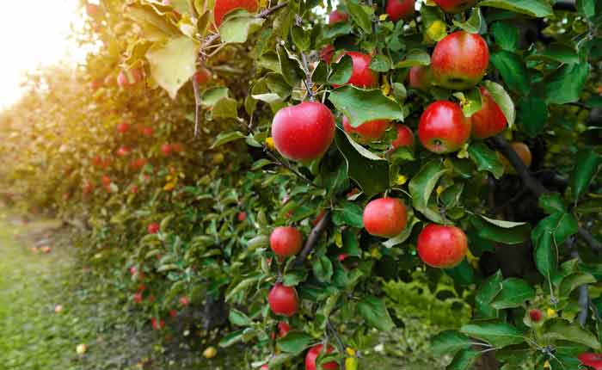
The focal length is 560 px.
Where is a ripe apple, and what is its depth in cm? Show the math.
Location: (303, 131)
Edges: (274, 144), (334, 117)
Apparent size = sqrt((334 - 274)^2 + (144 - 117)^2) = 66 px
True size: about 7.4 cm
Depth = focal length * true size / apparent size = 560 * 7.4 / 66 = 62.8 cm
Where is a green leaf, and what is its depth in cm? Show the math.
Location: (365, 105)
Edges: (328, 97), (402, 113)
Apparent size = sqrt((402 - 328)^2 + (113 - 97)^2) = 76 px
True size: about 8.4 cm
Depth = focal length * true size / apparent size = 560 * 8.4 / 76 = 61.9 cm
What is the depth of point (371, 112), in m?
0.612
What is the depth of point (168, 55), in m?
0.545
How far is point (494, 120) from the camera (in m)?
0.795
